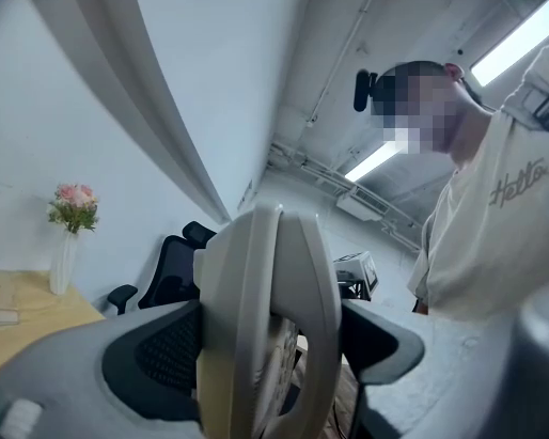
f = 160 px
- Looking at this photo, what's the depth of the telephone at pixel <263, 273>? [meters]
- Approximately 0.089 meters
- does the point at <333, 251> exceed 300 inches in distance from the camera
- Nope
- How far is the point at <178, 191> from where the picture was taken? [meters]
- Approximately 1.045 meters
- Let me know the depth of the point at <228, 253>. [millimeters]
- Approximately 99 millimeters
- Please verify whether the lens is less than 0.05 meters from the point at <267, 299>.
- Nope
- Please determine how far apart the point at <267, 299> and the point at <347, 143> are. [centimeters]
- Approximately 279.5 centimeters
